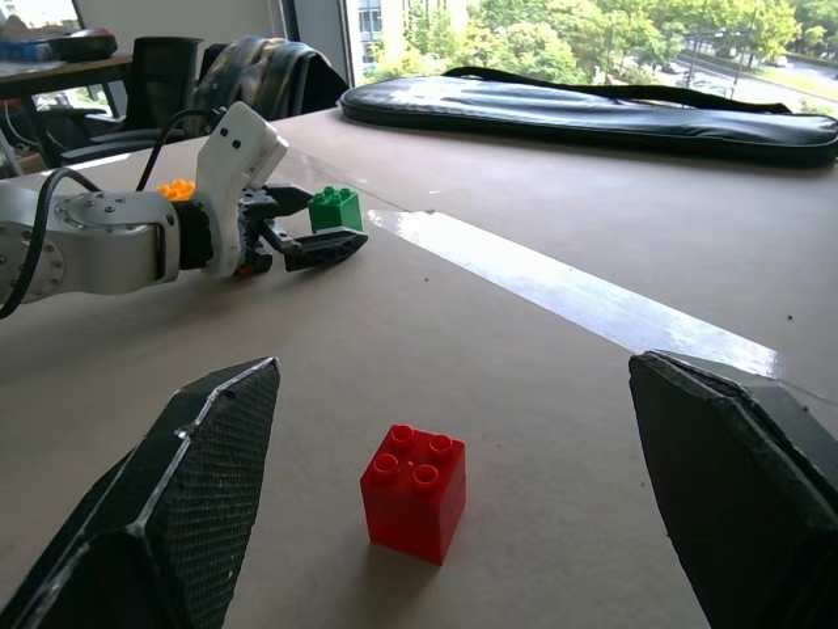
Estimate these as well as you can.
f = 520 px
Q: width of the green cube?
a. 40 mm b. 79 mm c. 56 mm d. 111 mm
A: a
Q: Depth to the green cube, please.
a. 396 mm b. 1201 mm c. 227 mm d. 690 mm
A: a
